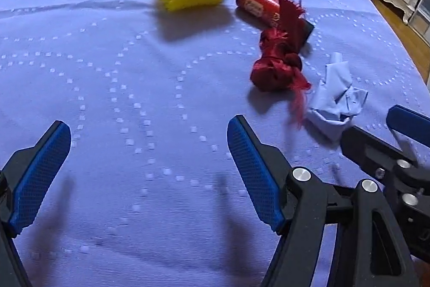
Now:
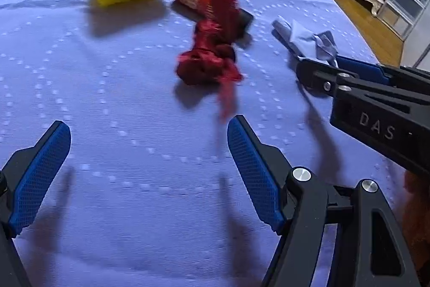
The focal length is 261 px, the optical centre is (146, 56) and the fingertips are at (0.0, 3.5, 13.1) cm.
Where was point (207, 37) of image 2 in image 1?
[277, 46]
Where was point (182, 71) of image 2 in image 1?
[257, 78]
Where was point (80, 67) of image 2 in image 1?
[154, 71]
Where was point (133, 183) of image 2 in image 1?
[214, 187]
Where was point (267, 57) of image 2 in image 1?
[325, 66]
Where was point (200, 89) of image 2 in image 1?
[272, 96]
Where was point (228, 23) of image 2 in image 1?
[296, 33]
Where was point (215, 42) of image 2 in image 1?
[284, 51]
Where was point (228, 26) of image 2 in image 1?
[296, 35]
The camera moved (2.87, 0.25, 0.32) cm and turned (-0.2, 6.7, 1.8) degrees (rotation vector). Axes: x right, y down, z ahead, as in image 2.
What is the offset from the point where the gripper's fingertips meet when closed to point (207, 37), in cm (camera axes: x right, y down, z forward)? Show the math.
In image 1: (277, 46)
Lens distortion: too large to triangulate
Estimated depth: about 16.4 cm
Right of the camera: about 4.0 cm
Down from the camera: about -1.3 cm
Offset = (right, down, depth) - fingertips = (4.0, -1.3, 16.4) - (0.0, 3.5, 13.1) = (4.0, -4.8, 3.3) cm
Between the fingers? no
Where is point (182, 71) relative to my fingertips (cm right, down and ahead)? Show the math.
In image 1: (257, 78)
Lens distortion: too large to triangulate
Estimated depth: about 15.0 cm
Right of the camera = (x - centre x) * depth / focal length = (182 - 146) * 15.0 / 261 = 2.1 cm
Down from the camera = (y - centre y) * depth / focal length = (71 - 56) * 15.0 / 261 = 0.9 cm
Offset = (right, down, depth) - fingertips = (2.1, 0.9, 15.0) - (0.0, 3.5, 13.1) = (2.1, -2.6, 1.9) cm
Between the fingers? no
